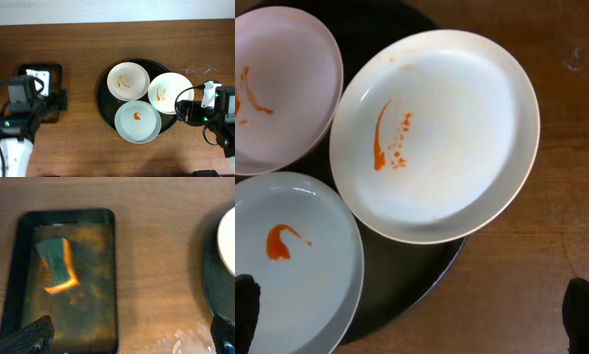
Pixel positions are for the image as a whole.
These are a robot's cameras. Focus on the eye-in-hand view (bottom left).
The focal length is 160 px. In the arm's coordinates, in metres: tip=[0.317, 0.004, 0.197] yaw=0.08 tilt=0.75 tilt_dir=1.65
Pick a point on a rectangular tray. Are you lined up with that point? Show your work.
Rectangular tray: at (113, 276)
Spot straight below the gripper: (132, 318)
Offset right in the picture ~ -0.038 m
Offset up in the picture ~ 0.077 m
Picture right, in the arm's axes = (cos(yaw), sin(yaw)) = (cos(0.08), sin(0.08)) = (0.997, 0.080)
Picture up, in the arm's axes = (-sin(yaw), cos(yaw)) = (-0.080, 0.997)
Move = offset right * picture right + offset up * picture up = -0.038 * (0.997, 0.080) + 0.077 * (-0.080, 0.997) = (-0.044, 0.074) m
New position = tip + move = (0.317, 0.004) + (-0.044, 0.074) = (0.273, 0.078) m
Distance to move = sqrt((-0.044)**2 + 0.074**2) = 0.086 m
Lined up (within 0.02 m)? 0.086 >= 0.02, so no
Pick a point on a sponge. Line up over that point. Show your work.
Sponge: at (56, 266)
Spot straight below the gripper: (132, 318)
Offset right in the picture ~ -0.137 m
Offset up in the picture ~ 0.087 m
Picture right, in the arm's axes = (cos(yaw), sin(yaw)) = (cos(0.08), sin(0.08)) = (0.997, 0.080)
Picture up, in the arm's axes = (-sin(yaw), cos(yaw)) = (-0.080, 0.997)
Move = offset right * picture right + offset up * picture up = -0.137 * (0.997, 0.080) + 0.087 * (-0.080, 0.997) = (-0.144, 0.076) m
New position = tip + move = (0.317, 0.004) + (-0.144, 0.076) = (0.173, 0.080) m
Distance to move = sqrt((-0.144)**2 + 0.076**2) = 0.163 m
Lined up already (within 0.02 m)? 0.163 >= 0.02, so no
